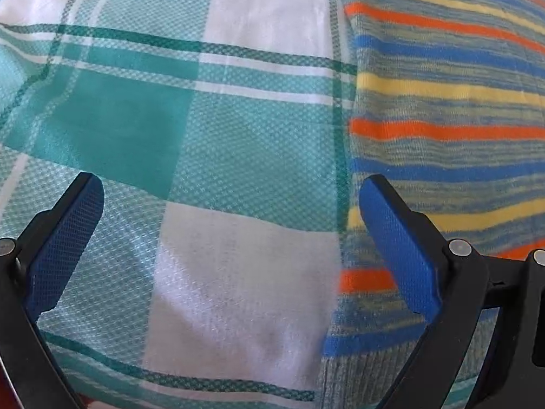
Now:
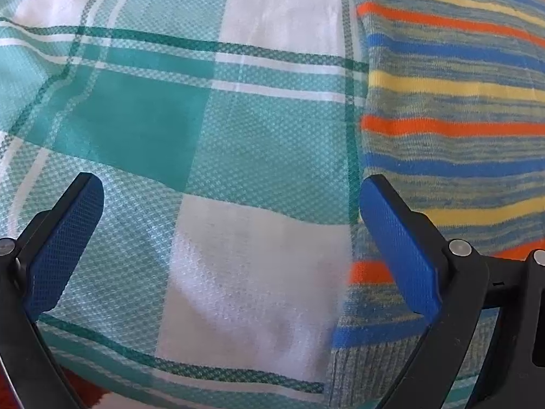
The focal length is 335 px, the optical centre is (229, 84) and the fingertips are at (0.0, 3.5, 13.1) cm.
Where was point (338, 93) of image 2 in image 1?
[325, 95]
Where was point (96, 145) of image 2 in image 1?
[76, 151]
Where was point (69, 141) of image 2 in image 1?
[48, 145]
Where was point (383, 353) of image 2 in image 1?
[374, 362]
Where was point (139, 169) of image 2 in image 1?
[121, 176]
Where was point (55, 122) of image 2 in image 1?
[34, 125]
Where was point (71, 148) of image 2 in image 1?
[51, 153]
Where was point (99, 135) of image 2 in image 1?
[79, 139]
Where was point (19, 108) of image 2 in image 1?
out of view
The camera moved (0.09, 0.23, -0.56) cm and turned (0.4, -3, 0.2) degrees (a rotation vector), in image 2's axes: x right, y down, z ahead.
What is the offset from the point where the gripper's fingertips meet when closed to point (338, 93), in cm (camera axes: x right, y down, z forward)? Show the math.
Same point in image 1: (325, 95)
Lens distortion: small
Corrected for the turn = (325, 95) rotated by (-0.4, 3, -0.2) degrees = (344, 97)
Shift in x = 344 - 338 = 6 px, too small to triangulate
Depth ≈ 17.3 cm
Right of the camera ≈ 5.8 cm
Down from the camera ≈ 0.5 cm
From the fingertips = (right, down, depth) - fingertips = (5.8, 0.5, 17.3) - (0.0, 3.5, 13.1) = (5.8, -3.0, 4.2) cm
Is that point where the fingertips would close? no
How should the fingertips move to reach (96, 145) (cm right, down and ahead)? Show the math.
Same point in image 1: (76, 151)
Lens distortion: too large to triangulate
Depth ≈ 14.2 cm
Right of the camera ≈ -6.1 cm
Down from the camera ≈ 2.8 cm
From the fingertips = (right, down, depth) - fingertips = (-6.1, 2.8, 14.2) - (0.0, 3.5, 13.1) = (-6.1, -0.7, 1.1) cm
Is that point where the fingertips would close? no
